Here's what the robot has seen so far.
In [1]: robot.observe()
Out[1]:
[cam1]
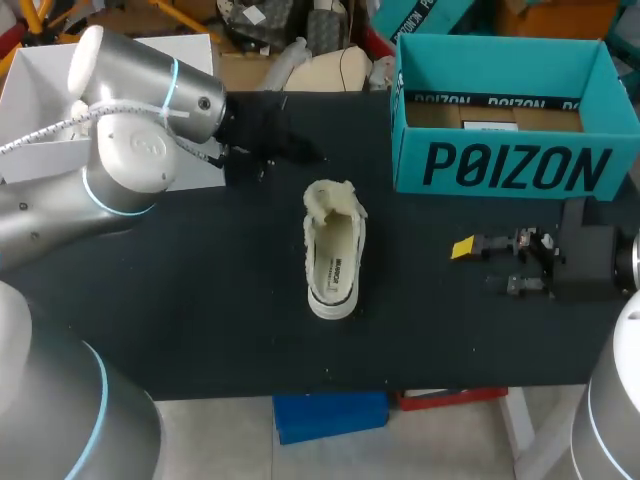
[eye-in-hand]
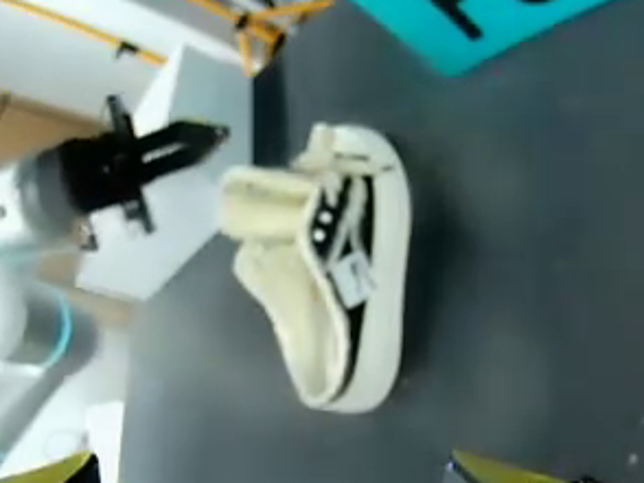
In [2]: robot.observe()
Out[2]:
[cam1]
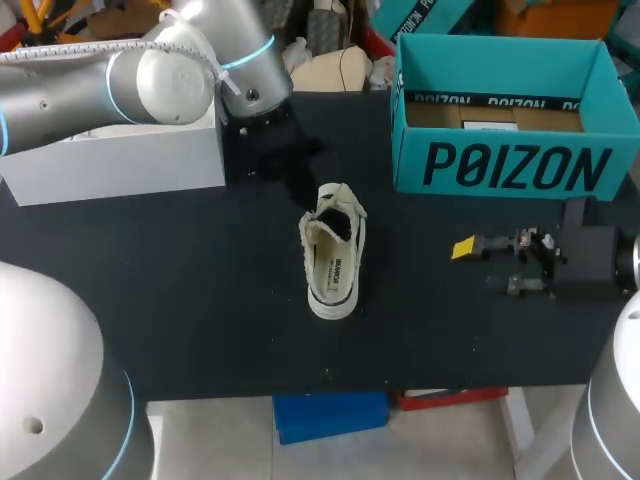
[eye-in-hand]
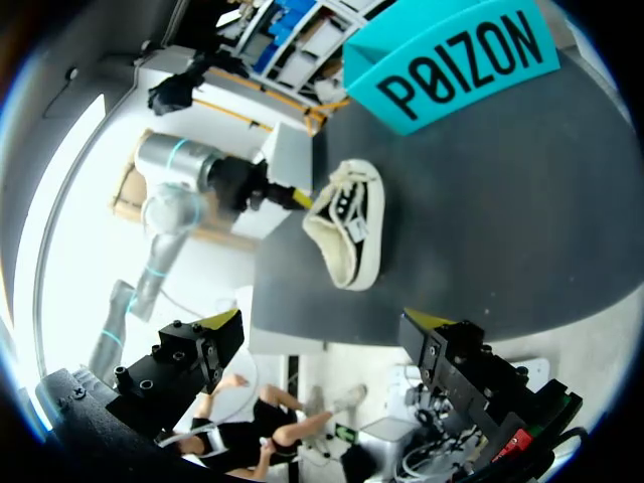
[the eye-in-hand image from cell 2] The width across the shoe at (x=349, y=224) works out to 0.142 m.
